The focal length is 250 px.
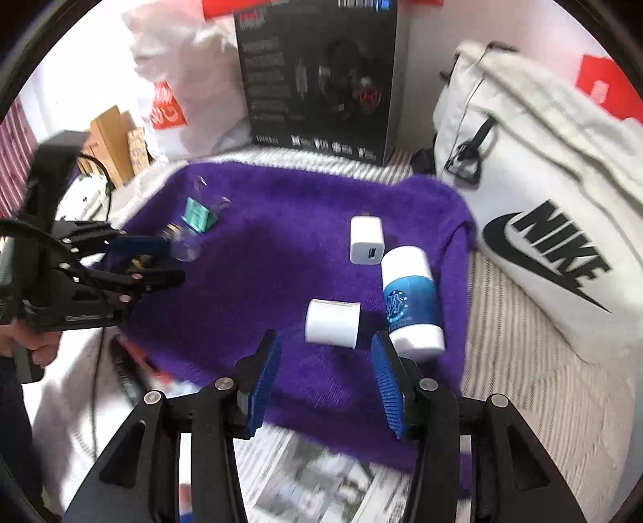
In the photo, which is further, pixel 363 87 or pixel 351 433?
pixel 363 87

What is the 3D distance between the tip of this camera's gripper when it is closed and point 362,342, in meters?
0.044

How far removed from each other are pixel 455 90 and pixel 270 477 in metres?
0.335

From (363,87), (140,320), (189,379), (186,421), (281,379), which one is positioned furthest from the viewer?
(363,87)

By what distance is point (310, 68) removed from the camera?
0.220 m

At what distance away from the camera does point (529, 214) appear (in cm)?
14.2

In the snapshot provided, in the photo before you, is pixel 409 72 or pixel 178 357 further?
pixel 409 72

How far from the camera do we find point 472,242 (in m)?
0.201

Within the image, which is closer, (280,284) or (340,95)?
(280,284)

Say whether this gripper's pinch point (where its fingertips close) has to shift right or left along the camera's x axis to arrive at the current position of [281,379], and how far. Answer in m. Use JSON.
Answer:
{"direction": "left", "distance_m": 0.031}

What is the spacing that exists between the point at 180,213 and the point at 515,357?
375mm

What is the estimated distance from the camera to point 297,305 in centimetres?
18.3

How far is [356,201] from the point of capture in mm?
227

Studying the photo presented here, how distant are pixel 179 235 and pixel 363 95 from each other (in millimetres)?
252

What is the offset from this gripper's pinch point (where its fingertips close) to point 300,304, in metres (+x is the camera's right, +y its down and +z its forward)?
(-0.021, -0.013, 0.054)

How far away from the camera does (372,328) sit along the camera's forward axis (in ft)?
0.560

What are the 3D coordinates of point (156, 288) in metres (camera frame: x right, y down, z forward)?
(-0.132, 0.011, 0.159)

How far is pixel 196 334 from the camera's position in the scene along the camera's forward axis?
0.169 m

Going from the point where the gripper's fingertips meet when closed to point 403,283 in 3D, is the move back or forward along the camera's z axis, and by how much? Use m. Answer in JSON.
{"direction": "forward", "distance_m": 0.024}

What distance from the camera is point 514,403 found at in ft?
0.428

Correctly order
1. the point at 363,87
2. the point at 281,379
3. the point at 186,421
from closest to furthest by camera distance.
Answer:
the point at 186,421 → the point at 281,379 → the point at 363,87

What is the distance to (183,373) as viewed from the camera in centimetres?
12.0

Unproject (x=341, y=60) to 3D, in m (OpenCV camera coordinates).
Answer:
(0.017, -0.238, 0.201)

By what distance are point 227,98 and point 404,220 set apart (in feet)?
1.000

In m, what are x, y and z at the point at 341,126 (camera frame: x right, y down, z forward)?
(0.019, -0.186, 0.275)

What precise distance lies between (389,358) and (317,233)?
15.4 cm

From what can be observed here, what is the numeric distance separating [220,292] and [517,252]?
0.255m
